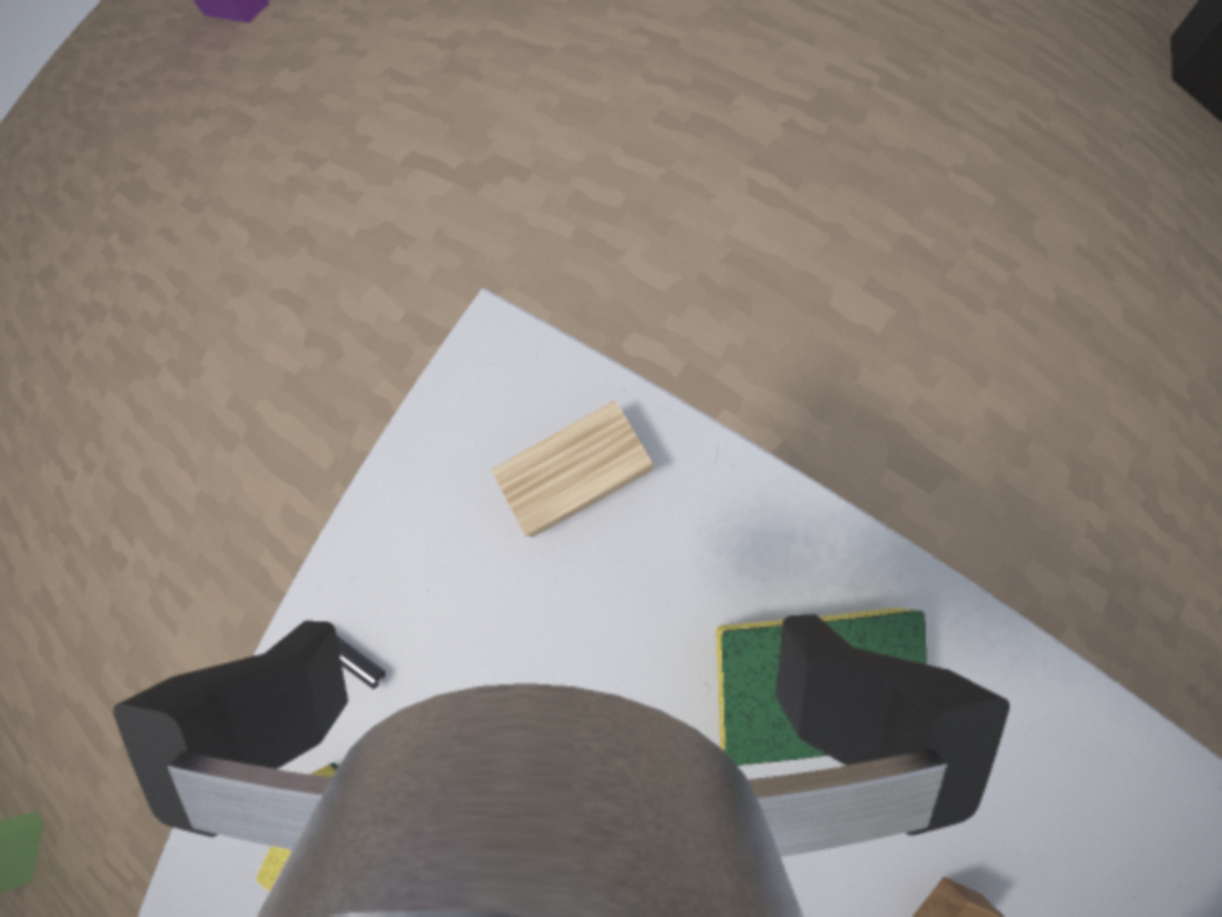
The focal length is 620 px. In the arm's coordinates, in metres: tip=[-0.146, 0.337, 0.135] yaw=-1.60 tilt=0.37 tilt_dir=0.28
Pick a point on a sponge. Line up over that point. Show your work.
Sponge: pixel (755, 677)
Where the gripper would land: (616, 615)
Gap right in the image ≈ 0.071 m
Gap up in the image ≈ -0.031 m
Image right, in the arm's axes = (cos(yaw), sin(yaw)) = (cos(-1.60), sin(-1.60)) = (-0.029, -1.000)
Image up, in the arm's axes = (-sin(yaw), cos(yaw)) = (1.000, -0.029)
Move = gap right × image right + gap up × image up = 0.071 × (-0.029, -1.000) + (-0.031) × (1.000, -0.029) = (-0.033, -0.070) m
Goal = tip + move = (-0.146, 0.337) + (-0.033, -0.070) = (-0.179, 0.267) m
Length of the move = √((-0.033)² + (-0.070)²) = 0.077 m
Lined up before moving (within 0.02 m)? 0.077 ≥ 0.02, so no
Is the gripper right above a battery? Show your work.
Battery: pixel (359, 665)
Where the gripper would land: (616, 615)
Gap right in the image ≈ -0.151 m
Gap up in the image ≈ -0.031 m
Image right, in the arm's axes = (cos(yaw), sin(yaw)) = (cos(-1.60), sin(-1.60)) = (-0.029, -1.000)
Image up, in the arm's axes = (-sin(yaw), cos(yaw)) = (1.000, -0.029)
Move = gap right × image right + gap up × image up = -0.151 × (-0.029, -1.000) + (-0.031) × (1.000, -0.029) = (-0.027, 0.152) m
Goal = tip + move = (-0.146, 0.337) + (-0.027, 0.152) = (-0.173, 0.489) m
Length of the move = √((-0.027)² + 0.152²) = 0.154 m
Lined up (within 0.02 m)? 0.154 ≥ 0.02, so no
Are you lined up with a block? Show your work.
Block: pixel (571, 469)
Where the gripper would land: (616, 615)
Gap right in the image ≈ -0.021 m
Gap up in the image ≈ 0.080 m
Image right, in the arm's axes = (cos(yaw), sin(yaw)) = (cos(-1.60), sin(-1.60)) = (-0.029, -1.000)
Image up, in the arm's axes = (-sin(yaw), cos(yaw)) = (1.000, -0.029)
Move = gap right × image right + gap up × image up = -0.021 × (-0.029, -1.000) + 0.080 × (1.000, -0.029) = (0.081, 0.019) m
Goal = tip + move = (-0.146, 0.337) + (0.081, 0.019) = (-0.065, 0.356) m
Length of the move = √(0.081² + 0.019²) = 0.083 m
Lined up (within 0.02 m)? 0.083 ≥ 0.02, so no
